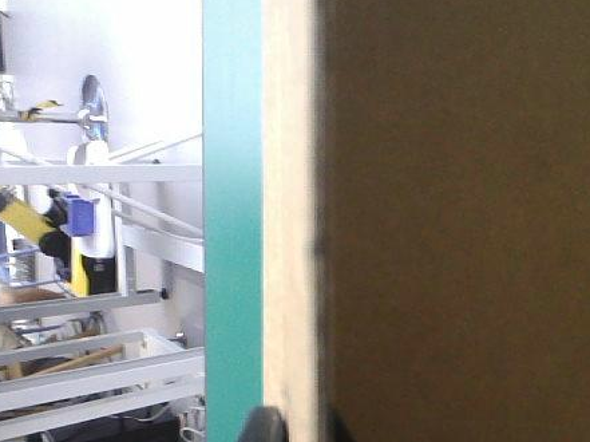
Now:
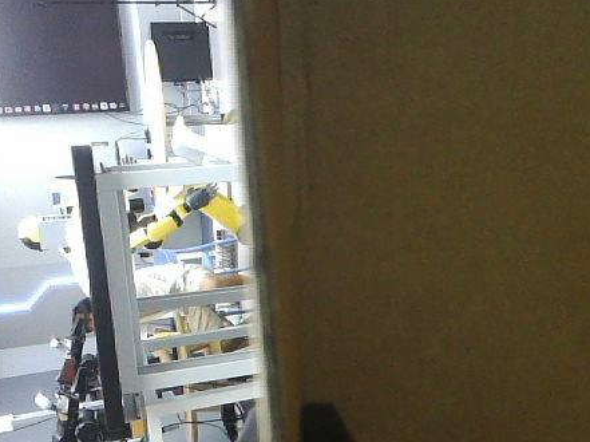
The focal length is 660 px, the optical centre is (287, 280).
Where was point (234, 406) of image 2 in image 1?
[42, 435]
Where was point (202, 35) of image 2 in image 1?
out of view
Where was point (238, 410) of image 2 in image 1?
[47, 439]
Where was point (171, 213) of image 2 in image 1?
out of view
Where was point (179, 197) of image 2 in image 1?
out of view
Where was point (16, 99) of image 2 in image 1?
out of view
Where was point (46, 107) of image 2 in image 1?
out of view
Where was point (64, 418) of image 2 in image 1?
out of view
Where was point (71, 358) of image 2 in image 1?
out of view
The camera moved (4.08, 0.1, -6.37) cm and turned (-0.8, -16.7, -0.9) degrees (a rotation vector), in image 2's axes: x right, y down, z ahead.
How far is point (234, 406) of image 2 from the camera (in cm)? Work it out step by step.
Same point in image 1: (42, 435)
Lens distortion: small
Corrected for the turn = (42, 435) rotated by (0.8, 16.7, 0.9) degrees = (243, 414)
Disparity in x = 243 - 234 = 9 px, too small to triangulate
Depth by eye: about 246.0 cm
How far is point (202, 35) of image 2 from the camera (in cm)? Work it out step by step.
Same point in image 1: out of view, so can't triangulate
Depth by eye: about 511.2 cm
